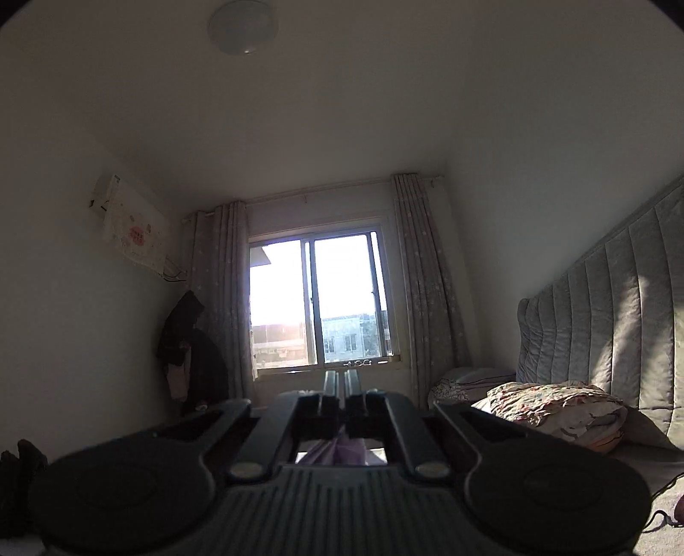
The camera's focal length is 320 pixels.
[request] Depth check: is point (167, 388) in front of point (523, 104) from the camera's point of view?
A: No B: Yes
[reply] A
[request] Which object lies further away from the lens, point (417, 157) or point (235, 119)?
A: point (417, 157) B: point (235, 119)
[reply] A
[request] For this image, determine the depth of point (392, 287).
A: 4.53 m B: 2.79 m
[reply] B
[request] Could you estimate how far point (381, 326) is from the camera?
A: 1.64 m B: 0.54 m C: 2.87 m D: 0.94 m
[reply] C
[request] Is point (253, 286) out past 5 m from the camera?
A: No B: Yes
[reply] A
